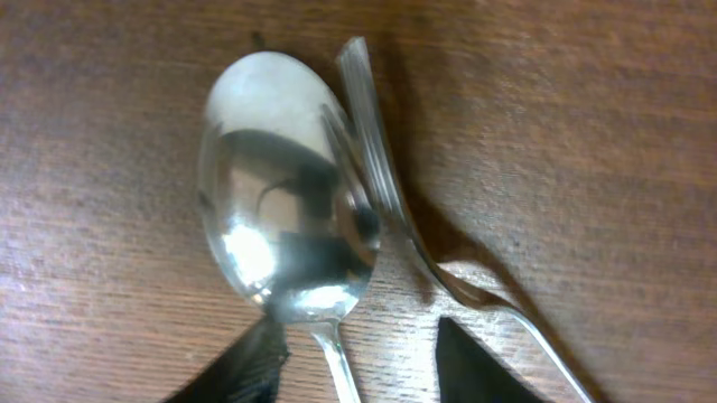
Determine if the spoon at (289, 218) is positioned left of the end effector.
yes
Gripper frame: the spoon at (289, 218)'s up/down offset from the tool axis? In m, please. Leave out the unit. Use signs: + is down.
-0.031
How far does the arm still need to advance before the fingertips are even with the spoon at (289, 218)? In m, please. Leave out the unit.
0.006
